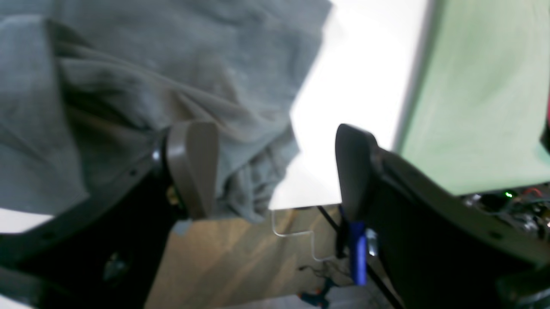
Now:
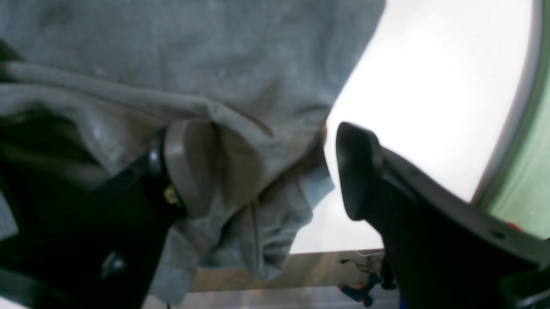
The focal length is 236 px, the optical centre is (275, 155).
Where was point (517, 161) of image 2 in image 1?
[407, 137]
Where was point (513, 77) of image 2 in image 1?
[398, 86]
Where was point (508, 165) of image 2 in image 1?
[403, 141]
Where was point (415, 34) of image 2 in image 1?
[343, 59]
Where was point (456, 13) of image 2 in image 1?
[364, 50]
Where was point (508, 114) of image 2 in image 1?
[398, 109]
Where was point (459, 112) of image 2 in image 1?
[372, 106]
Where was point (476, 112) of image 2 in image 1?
[381, 107]
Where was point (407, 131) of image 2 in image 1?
[343, 117]
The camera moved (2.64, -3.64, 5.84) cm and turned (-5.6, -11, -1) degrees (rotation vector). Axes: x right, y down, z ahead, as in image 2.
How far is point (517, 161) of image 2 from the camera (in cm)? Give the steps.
Same point in image 1: (407, 137)
Lens distortion: small
Corrected for the turn = (407, 137) rotated by (5.6, 11, 1) degrees = (478, 112)
Disparity in y = 112 - 161 = -49 px
Pixels from centre = 112 - 155 = -43 px
Depth = (focal length · move down - pixels from centre · move ahead) / disparity = (236 · (-3.64) - (-43) · 5.84) / (-49) = (-859.04 - (-251.12)) / (-49) = -607.92 / (-49) = 12.4 cm
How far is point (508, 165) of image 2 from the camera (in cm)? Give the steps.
Same point in image 1: (403, 141)
Lens distortion: small
Corrected for the turn = (403, 141) rotated by (5.6, 11, 1) degrees = (472, 117)
Disparity in y = 117 - 165 = -48 px
Pixels from centre = 117 - 155 = -38 px
Depth = (focal length · move down - pixels from centre · move ahead) / disparity = (236 · (-3.64) - (-38) · 5.84) / (-48) = (-859.04 - (-221.92)) / (-48) = -637.12 / (-48) = 13.3 cm
